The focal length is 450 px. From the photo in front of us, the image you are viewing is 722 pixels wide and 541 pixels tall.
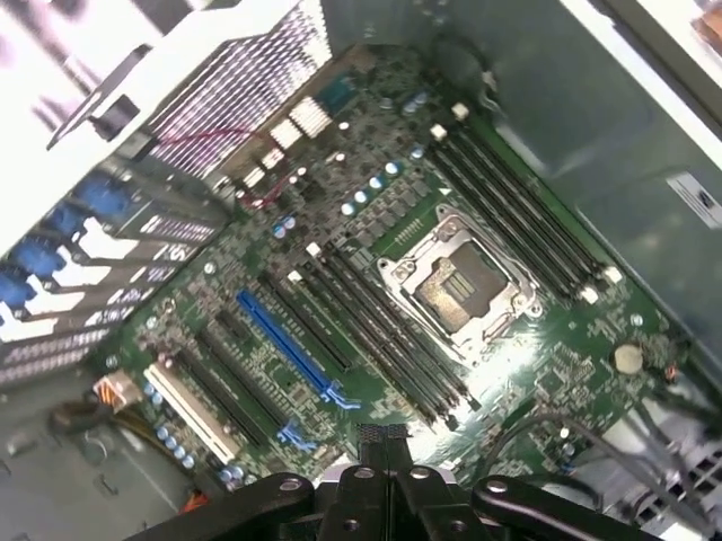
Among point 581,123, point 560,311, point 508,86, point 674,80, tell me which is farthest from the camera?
point 560,311

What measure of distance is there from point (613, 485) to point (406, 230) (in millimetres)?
233

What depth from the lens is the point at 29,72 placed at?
12.91 inches

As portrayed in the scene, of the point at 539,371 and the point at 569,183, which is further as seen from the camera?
the point at 539,371

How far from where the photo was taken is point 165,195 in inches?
9.02

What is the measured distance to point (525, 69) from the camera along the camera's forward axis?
0.738 ft

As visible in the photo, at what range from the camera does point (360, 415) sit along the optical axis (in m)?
0.313

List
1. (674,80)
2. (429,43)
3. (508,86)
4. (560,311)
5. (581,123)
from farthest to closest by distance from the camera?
1. (560,311)
2. (429,43)
3. (508,86)
4. (581,123)
5. (674,80)

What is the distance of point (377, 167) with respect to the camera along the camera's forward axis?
1.024 ft

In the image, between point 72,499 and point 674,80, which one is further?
point 72,499

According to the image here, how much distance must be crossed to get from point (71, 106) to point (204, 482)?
0.952ft

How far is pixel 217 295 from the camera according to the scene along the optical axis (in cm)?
31.9

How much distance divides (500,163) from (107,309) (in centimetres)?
27.5

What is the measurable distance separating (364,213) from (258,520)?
0.248m

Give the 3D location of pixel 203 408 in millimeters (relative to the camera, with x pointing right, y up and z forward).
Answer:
(-112, -95, 316)

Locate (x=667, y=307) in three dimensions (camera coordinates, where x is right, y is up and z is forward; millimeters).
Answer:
(207, -21, 296)

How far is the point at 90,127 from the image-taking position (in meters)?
0.167

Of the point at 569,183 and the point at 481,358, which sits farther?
the point at 481,358

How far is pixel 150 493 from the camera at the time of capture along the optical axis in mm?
285

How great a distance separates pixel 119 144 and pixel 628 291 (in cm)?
31.6

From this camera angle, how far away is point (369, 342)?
312mm

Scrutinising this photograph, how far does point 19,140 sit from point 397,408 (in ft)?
1.137

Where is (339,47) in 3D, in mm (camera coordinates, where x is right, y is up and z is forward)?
(-13, 140, 270)
